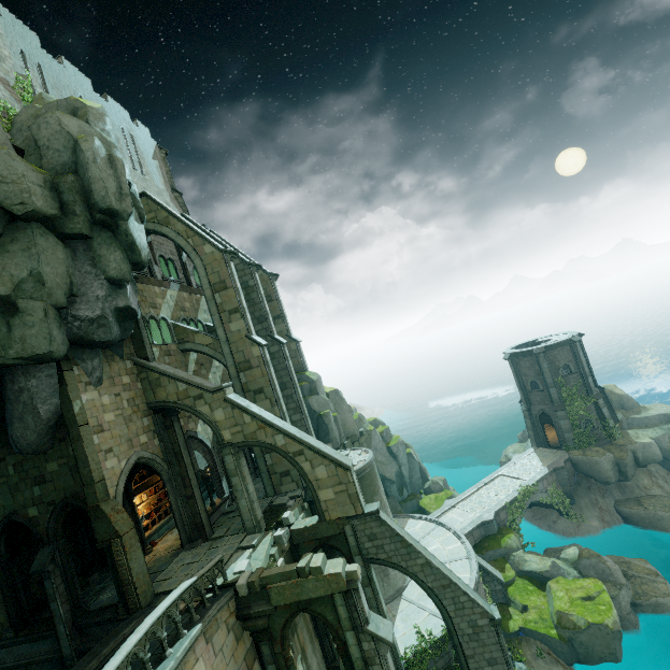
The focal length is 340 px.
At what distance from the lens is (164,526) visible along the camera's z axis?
21060 mm

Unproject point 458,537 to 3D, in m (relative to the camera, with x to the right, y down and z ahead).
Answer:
(8.86, 14.54, 24.78)

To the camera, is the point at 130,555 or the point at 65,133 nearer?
the point at 130,555

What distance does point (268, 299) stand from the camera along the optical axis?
30.6m

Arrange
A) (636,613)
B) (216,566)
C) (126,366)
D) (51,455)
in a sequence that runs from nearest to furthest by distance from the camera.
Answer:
(216,566) → (51,455) → (126,366) → (636,613)

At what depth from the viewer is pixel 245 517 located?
1736 centimetres

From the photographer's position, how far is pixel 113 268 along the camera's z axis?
51.8ft

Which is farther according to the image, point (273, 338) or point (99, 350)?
point (273, 338)

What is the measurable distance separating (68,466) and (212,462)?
8.82 metres

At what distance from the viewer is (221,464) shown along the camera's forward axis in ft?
74.9

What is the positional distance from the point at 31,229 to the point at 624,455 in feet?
138

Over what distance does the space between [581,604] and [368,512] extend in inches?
552

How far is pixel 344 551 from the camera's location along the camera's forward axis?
1678 cm

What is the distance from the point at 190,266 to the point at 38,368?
16291mm

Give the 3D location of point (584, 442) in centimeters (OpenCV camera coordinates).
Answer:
(2289, 990, 3175)

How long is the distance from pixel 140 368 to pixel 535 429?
35280 mm

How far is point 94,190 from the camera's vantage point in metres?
15.0

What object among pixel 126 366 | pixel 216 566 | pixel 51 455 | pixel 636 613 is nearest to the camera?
pixel 216 566

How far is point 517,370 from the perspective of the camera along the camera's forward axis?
34763mm

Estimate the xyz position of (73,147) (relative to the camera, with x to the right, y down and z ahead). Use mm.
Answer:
(-11802, -8428, 15451)

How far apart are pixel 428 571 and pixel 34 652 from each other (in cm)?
1742

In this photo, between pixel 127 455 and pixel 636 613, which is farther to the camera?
pixel 636 613

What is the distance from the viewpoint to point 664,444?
30137 mm
